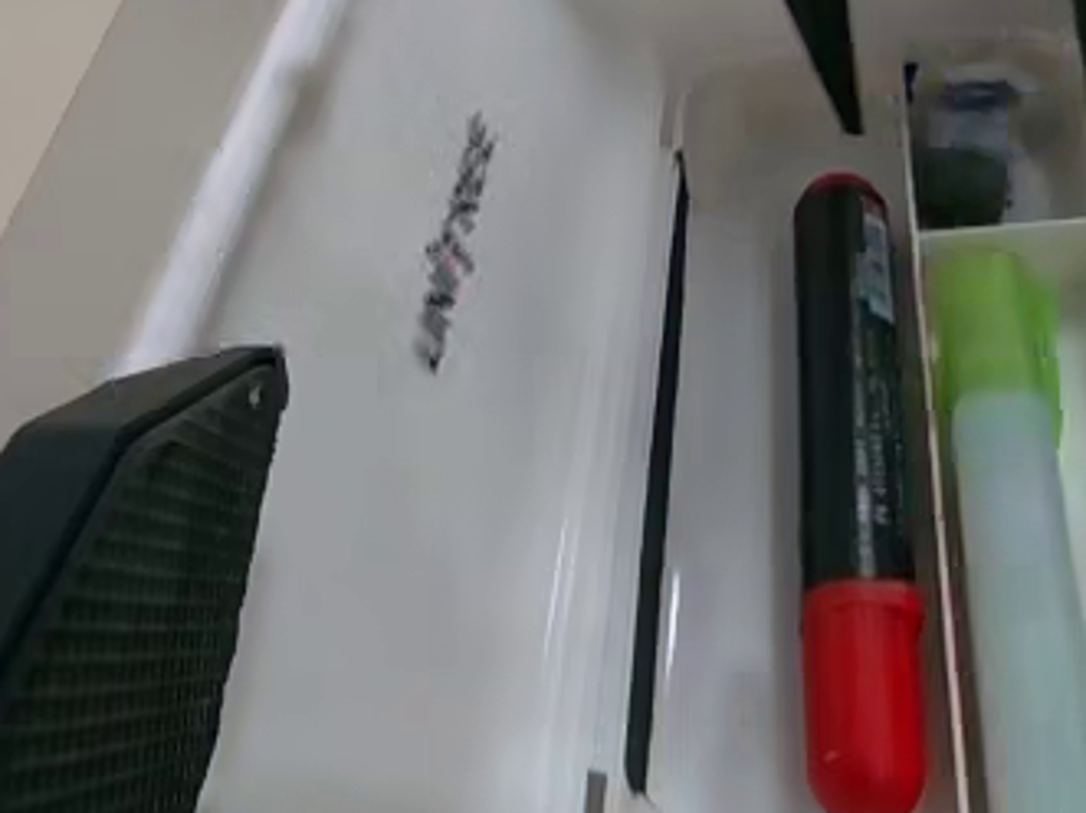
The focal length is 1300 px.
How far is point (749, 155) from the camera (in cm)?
28.9
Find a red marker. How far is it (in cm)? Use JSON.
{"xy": [854, 499], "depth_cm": 20.7}
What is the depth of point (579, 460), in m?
0.226
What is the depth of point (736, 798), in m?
0.195
